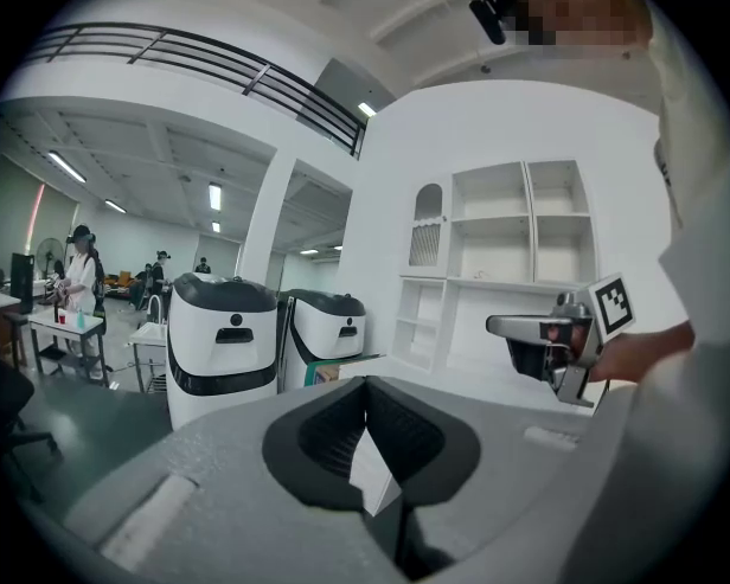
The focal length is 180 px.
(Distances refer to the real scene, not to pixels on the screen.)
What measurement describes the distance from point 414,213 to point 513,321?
103.8cm

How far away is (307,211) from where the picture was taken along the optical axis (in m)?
3.345

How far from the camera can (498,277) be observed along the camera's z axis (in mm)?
892

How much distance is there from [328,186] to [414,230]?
1583 millimetres

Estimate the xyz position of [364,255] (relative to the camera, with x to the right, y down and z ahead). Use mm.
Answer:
(-7, -363, 1737)

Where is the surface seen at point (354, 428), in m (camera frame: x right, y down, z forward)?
(-0.006, 0.076, 0.086)

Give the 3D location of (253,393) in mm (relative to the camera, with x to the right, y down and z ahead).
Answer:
(-562, 515, 749)

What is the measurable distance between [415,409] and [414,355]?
115.7 centimetres

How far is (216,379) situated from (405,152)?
7.487ft

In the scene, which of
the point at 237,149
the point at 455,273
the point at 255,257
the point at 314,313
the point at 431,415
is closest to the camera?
the point at 431,415

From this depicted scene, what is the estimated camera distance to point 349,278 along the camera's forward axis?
1866mm

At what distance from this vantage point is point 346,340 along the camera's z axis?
1.222m

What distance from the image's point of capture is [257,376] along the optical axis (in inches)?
30.64

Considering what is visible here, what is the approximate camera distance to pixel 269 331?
2.768ft

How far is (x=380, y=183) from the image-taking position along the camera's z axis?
67.35 inches

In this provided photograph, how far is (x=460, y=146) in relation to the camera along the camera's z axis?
108.9cm

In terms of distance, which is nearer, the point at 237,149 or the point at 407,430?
the point at 407,430

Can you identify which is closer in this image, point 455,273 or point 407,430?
point 407,430

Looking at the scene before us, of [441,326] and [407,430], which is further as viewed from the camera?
[441,326]

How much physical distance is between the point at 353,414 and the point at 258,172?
3107mm

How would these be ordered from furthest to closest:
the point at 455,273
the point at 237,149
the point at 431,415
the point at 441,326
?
the point at 237,149
the point at 455,273
the point at 441,326
the point at 431,415

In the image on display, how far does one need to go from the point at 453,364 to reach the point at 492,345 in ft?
0.868

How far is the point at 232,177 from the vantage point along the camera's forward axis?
2.124 metres
